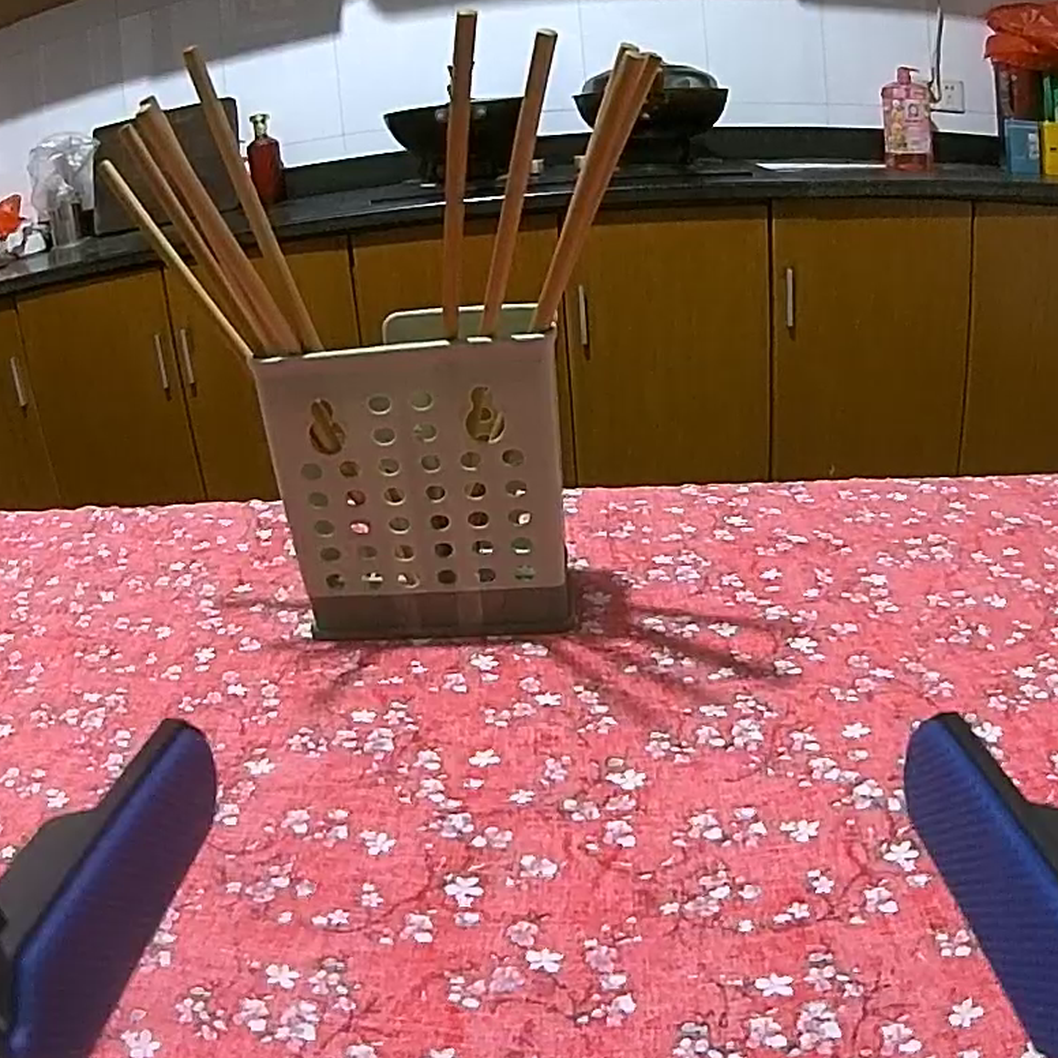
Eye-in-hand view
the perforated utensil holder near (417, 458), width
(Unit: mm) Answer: roughly 127 mm
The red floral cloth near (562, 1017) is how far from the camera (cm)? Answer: roughly 20.3 cm
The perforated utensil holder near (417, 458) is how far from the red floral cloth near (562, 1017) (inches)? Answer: roughly 9.2 in
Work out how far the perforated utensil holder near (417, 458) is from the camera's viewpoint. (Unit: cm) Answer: roughly 35.7 cm
